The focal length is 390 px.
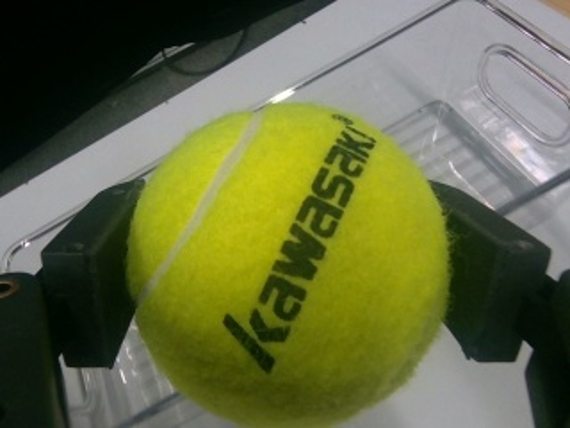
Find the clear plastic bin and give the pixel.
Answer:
[533, 81]

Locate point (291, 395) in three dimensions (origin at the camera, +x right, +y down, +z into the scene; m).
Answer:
(0.001, 0.031, 0.067)

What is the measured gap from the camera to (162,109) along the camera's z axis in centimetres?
29.8

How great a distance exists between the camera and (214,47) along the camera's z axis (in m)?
1.08

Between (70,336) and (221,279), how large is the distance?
3.4 centimetres

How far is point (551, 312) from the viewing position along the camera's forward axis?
0.07 meters

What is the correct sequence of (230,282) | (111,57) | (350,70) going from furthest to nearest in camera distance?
1. (111,57)
2. (350,70)
3. (230,282)

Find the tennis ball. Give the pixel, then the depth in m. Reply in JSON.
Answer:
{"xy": [285, 263], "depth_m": 0.064}

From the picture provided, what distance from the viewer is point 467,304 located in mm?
85

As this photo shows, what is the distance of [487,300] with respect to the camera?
79 millimetres

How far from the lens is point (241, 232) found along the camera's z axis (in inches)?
2.54

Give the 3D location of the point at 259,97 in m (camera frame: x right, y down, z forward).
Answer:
(-0.020, -0.087, 0.287)

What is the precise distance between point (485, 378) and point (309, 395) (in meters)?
0.15

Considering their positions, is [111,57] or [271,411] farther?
[111,57]

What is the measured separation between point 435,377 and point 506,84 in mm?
183

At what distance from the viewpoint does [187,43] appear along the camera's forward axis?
99.2 cm

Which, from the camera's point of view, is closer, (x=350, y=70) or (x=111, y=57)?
(x=350, y=70)

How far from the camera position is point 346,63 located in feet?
0.94

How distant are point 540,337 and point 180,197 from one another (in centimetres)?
7.0
